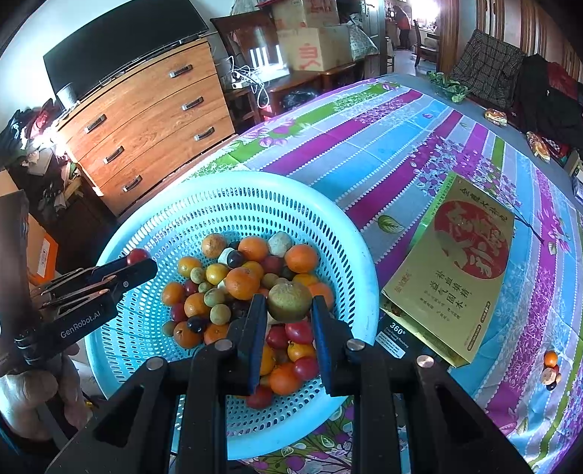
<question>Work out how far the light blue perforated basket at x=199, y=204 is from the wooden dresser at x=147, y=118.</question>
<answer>808 millimetres</answer>
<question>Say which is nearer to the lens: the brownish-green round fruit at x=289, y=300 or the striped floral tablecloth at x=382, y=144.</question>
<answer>the brownish-green round fruit</answer>
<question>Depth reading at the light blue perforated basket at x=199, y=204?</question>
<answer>324 millimetres</answer>
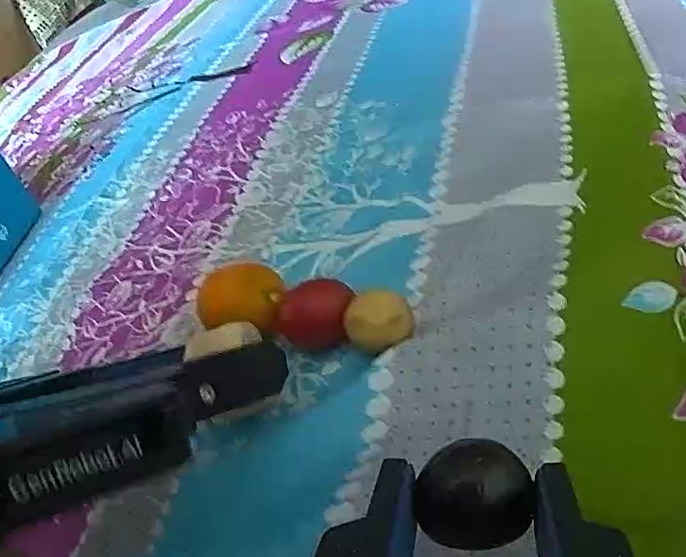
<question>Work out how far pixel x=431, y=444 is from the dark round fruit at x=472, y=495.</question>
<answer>64 millimetres</answer>
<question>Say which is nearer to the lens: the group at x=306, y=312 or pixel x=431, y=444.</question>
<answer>pixel x=431, y=444</answer>
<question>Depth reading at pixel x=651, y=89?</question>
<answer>246 millimetres</answer>
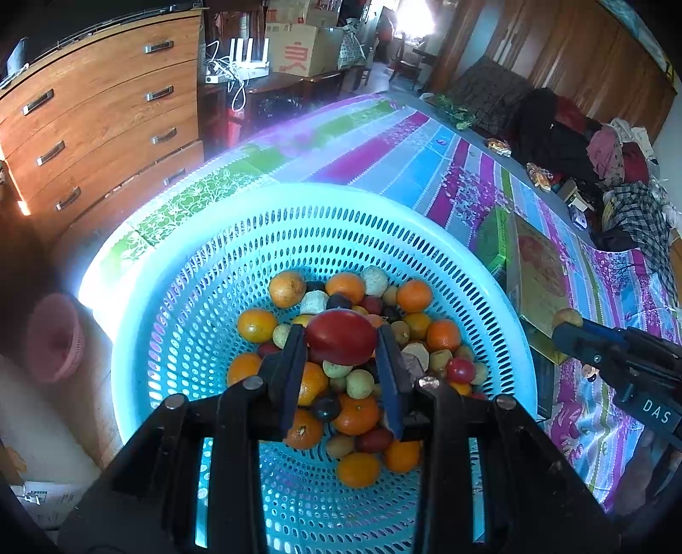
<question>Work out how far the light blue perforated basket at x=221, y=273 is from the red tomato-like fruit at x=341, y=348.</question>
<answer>158 millimetres</answer>
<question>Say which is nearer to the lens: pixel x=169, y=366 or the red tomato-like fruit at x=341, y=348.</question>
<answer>the red tomato-like fruit at x=341, y=348</answer>
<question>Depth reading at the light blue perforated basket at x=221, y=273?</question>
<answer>218 millimetres</answer>
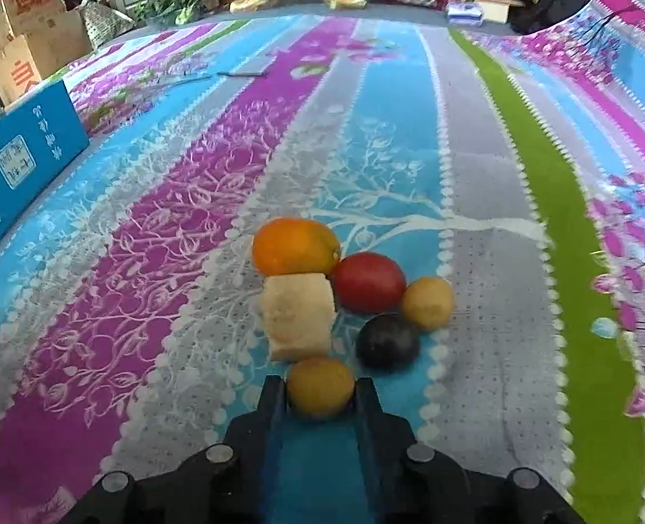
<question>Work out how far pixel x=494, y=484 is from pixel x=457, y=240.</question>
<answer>129 millimetres</answer>
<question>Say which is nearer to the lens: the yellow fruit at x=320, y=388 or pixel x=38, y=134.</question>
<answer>the yellow fruit at x=320, y=388</answer>
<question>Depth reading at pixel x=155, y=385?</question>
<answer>126 millimetres</answer>
